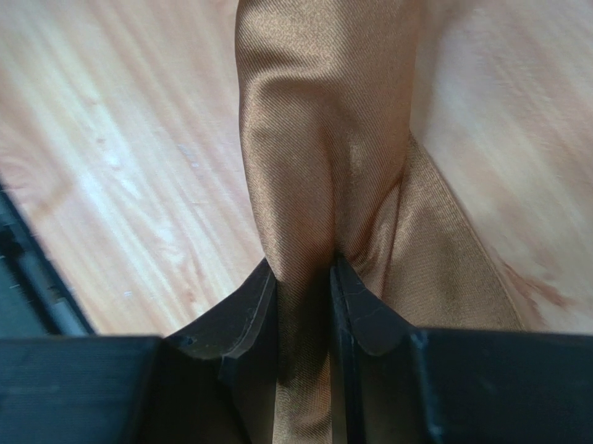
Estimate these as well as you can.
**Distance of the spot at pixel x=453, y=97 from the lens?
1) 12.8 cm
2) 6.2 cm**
1

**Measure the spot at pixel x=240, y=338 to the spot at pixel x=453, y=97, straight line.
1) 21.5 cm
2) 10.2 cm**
2

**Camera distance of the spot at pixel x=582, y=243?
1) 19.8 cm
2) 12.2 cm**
2

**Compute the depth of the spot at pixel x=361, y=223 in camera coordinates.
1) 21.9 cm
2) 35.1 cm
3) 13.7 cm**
3

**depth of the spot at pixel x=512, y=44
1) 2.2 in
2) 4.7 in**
2

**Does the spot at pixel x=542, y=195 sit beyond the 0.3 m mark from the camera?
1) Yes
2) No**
2

